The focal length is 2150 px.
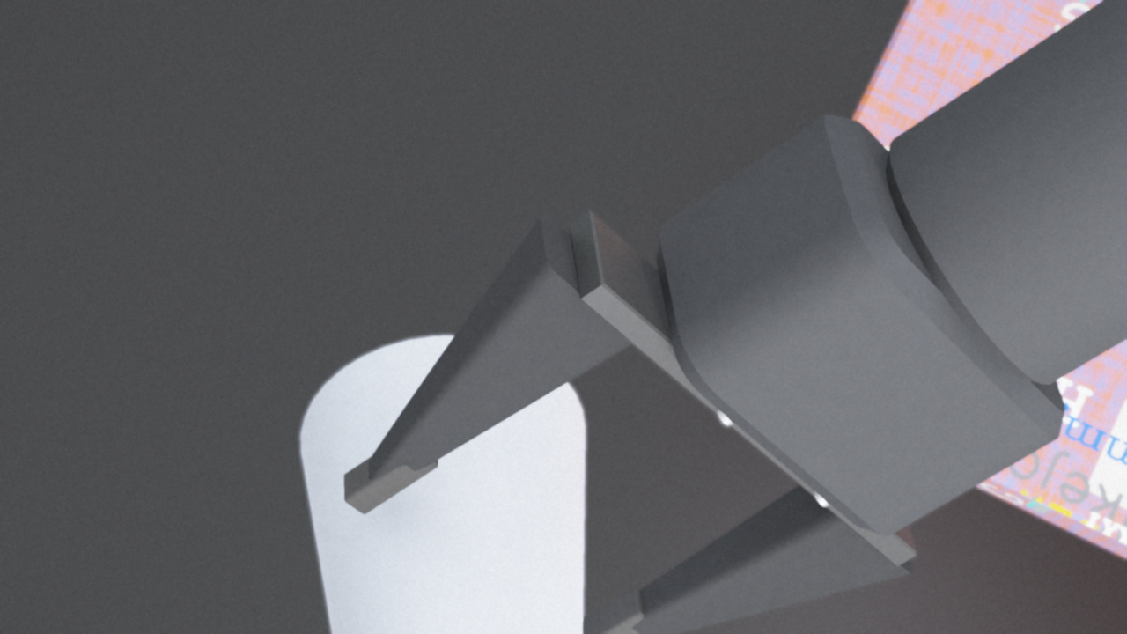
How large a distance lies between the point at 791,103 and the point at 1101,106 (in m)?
1.406

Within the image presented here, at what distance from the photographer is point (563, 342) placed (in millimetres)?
425

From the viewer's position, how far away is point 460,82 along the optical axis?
179.7 cm

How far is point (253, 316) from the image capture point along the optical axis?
176.1 cm

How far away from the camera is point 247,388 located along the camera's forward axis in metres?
1.750

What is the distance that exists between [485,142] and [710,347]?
1.385m

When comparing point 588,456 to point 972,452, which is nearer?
point 972,452

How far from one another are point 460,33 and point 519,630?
1395 millimetres

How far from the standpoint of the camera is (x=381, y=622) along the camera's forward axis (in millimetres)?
450

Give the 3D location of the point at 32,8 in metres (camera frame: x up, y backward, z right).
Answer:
(0.260, -1.817, -0.448)

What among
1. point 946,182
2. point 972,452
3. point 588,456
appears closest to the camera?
point 946,182

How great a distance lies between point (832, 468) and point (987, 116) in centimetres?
7.8

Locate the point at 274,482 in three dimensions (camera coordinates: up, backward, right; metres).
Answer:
(-0.134, -1.734, -0.233)

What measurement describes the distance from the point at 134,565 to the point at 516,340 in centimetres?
135.5

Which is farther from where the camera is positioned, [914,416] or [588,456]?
[588,456]

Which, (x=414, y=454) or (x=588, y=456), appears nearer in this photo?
(x=414, y=454)

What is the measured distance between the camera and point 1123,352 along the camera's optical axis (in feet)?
2.620

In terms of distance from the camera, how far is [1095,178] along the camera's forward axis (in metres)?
0.392

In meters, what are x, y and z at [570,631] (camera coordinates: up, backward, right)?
(-0.067, -0.459, 0.001)

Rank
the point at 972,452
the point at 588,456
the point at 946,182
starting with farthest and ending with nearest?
the point at 588,456 → the point at 972,452 → the point at 946,182

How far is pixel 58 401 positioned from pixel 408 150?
35.2 centimetres

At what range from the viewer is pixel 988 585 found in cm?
170.8

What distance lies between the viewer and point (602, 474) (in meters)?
1.731
